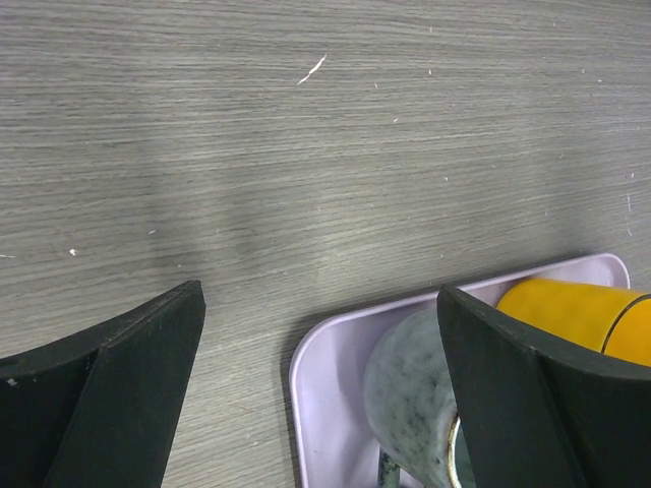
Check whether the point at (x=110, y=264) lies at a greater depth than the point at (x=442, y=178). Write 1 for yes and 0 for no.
0
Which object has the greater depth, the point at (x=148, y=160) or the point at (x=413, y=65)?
the point at (x=413, y=65)
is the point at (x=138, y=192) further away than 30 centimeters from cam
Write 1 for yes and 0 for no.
0
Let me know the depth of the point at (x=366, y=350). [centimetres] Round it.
25 centimeters
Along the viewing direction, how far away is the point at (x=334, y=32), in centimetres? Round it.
23 centimeters
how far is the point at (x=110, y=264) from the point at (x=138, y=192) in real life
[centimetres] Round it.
4 centimeters
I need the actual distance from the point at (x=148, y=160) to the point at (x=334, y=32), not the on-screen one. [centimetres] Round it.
13 centimeters
